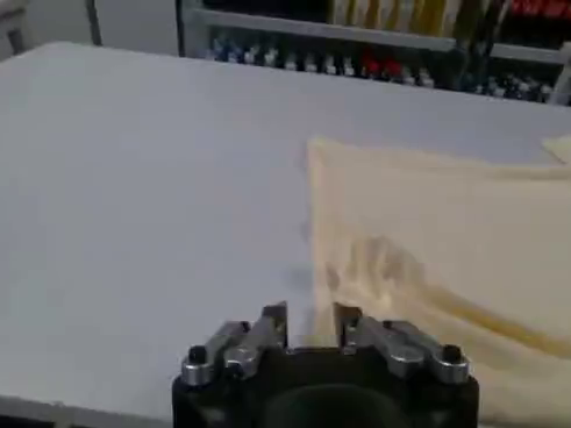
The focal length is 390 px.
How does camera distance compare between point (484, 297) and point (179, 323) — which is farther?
point (484, 297)

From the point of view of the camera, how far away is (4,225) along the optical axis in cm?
30.7

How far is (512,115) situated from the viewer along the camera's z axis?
23.69 inches

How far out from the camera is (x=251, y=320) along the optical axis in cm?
25.7

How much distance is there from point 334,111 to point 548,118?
1.182ft

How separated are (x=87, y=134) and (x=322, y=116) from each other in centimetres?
29.4

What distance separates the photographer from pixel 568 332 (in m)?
0.27

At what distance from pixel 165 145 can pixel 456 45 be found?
1.21 meters

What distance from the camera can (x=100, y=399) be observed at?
206 mm

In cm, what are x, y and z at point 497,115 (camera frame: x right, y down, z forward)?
(33.2, -15.4, 59.6)

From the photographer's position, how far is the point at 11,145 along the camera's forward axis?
402mm

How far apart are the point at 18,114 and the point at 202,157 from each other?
0.24m

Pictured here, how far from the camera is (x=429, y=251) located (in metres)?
0.33

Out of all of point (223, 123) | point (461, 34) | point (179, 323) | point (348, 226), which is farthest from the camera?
point (461, 34)

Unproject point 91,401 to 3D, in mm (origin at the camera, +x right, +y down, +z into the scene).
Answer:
(-105, 101, 205)

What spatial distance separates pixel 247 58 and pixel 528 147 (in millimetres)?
1065

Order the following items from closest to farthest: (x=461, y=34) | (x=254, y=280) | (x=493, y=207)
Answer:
(x=254, y=280) → (x=493, y=207) → (x=461, y=34)

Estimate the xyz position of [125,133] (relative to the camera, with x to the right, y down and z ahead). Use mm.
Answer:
(-185, -93, 444)

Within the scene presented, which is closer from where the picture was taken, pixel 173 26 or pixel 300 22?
pixel 300 22

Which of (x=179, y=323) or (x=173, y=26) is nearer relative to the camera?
(x=179, y=323)

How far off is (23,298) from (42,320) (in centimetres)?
2.6

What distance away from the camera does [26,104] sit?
48.0cm

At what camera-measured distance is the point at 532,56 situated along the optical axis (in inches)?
50.46
